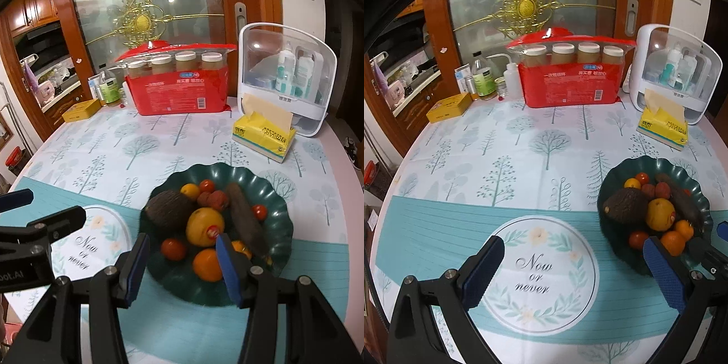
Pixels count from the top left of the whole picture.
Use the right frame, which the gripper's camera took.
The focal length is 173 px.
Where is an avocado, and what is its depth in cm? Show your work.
Location: (624, 205)
Endpoints: (621, 224), (629, 188)
Span in the image = sqrt((629 - 621)^2 + (224 - 188)^2) = 37 px
True span: about 5.6 cm
Distance from the camera = focal length * true span / span in the image = 173 * 5.6 / 37 = 26.2 cm
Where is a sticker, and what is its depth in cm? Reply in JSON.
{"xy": [672, 217], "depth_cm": 23.1}
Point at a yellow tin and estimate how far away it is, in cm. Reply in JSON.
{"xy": [448, 107], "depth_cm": 44.2}
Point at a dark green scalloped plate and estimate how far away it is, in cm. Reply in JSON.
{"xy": [657, 164], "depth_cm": 32.7}
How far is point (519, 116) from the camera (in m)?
0.443
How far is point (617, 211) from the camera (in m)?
0.245
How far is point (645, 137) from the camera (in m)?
0.401
